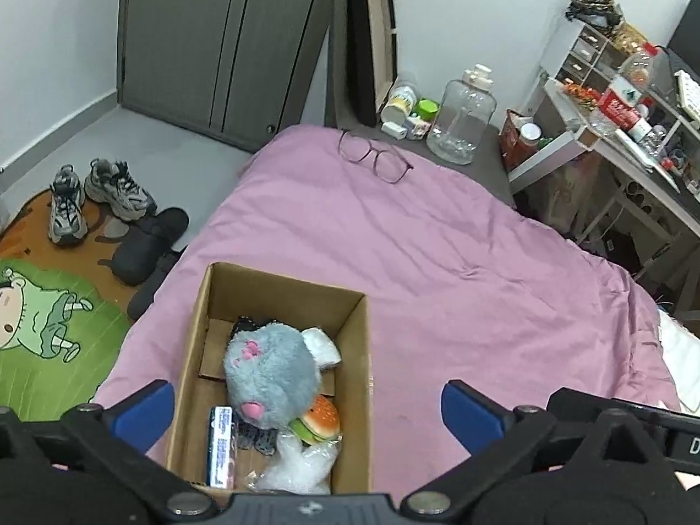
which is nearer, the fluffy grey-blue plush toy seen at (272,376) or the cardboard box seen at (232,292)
fluffy grey-blue plush toy
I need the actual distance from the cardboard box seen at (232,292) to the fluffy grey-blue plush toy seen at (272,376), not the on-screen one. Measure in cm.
10.9
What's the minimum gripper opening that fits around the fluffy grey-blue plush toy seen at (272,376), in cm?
7.8
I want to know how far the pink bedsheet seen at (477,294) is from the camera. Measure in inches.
22.1
